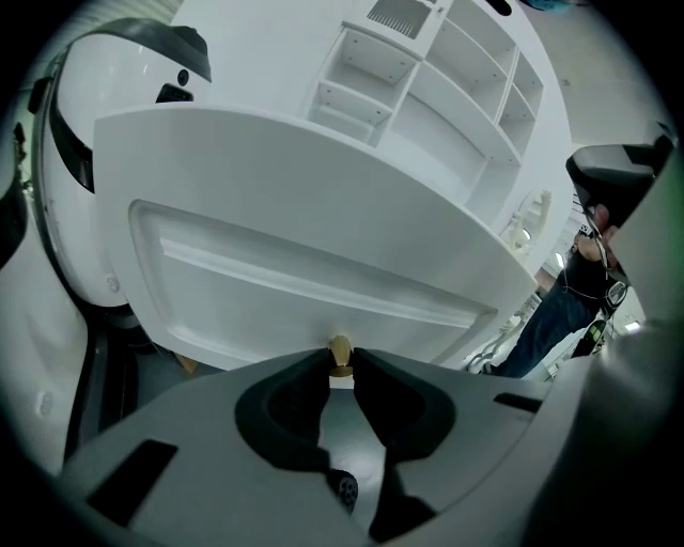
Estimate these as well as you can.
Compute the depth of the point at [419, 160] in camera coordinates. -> The distance from the camera to the point at [419, 160] is 70.4cm.
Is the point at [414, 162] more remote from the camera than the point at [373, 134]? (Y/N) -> Y
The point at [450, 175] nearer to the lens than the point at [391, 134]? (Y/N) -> N
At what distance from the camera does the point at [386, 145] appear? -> The camera sees the point at [386, 145] at a depth of 65.8cm.
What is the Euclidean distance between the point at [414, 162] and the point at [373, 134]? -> In the real scene, the point at [414, 162] and the point at [373, 134] are separated by 27.9cm, point to point.
